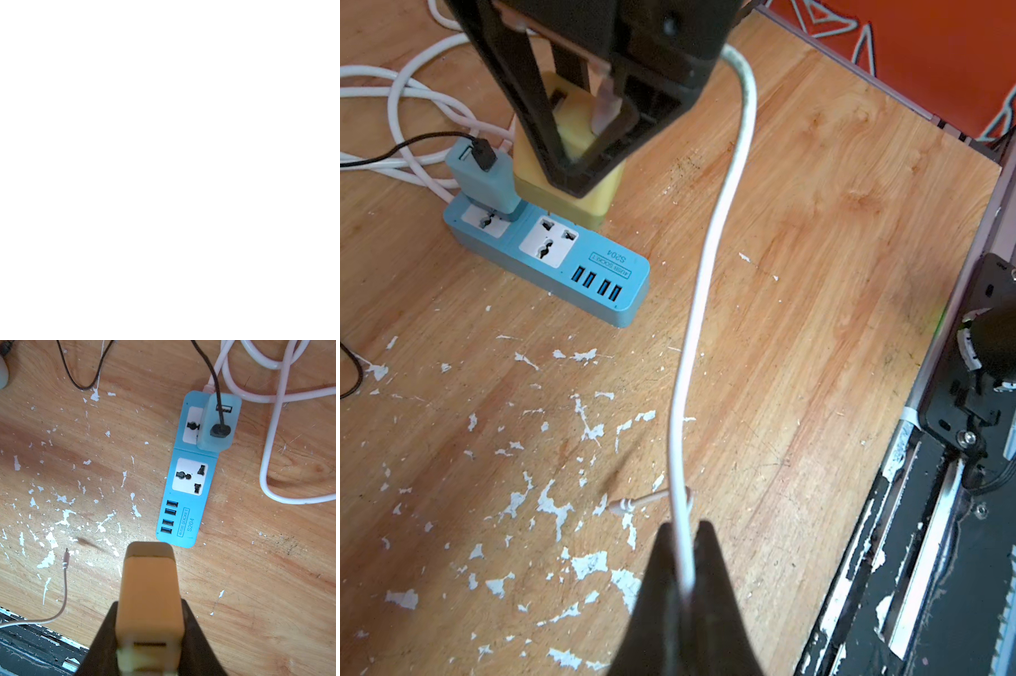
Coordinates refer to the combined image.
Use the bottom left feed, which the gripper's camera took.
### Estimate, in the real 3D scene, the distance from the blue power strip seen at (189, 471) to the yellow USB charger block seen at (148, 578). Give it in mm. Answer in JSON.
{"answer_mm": 151}

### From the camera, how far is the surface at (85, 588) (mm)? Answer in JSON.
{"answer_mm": 281}

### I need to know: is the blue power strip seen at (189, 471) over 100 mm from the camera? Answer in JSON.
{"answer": true}

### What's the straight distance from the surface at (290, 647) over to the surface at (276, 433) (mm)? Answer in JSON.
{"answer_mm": 281}

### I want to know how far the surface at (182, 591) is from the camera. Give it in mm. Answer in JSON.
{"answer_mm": 279}

